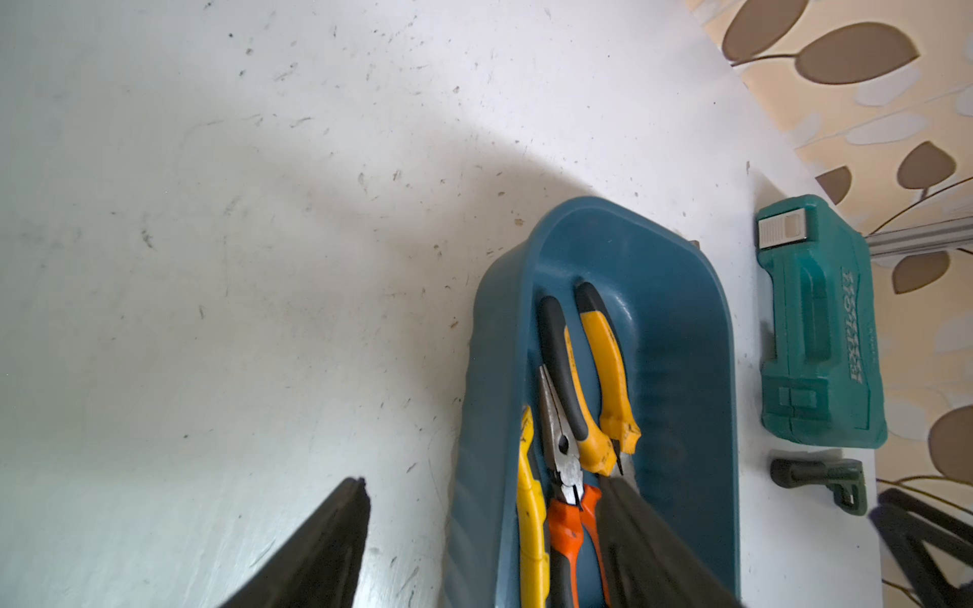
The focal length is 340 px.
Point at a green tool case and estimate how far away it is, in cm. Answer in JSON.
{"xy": [822, 378], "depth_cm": 31.9}
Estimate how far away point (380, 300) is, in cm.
16.7
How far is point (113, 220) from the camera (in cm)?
12.2
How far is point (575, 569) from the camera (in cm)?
20.9
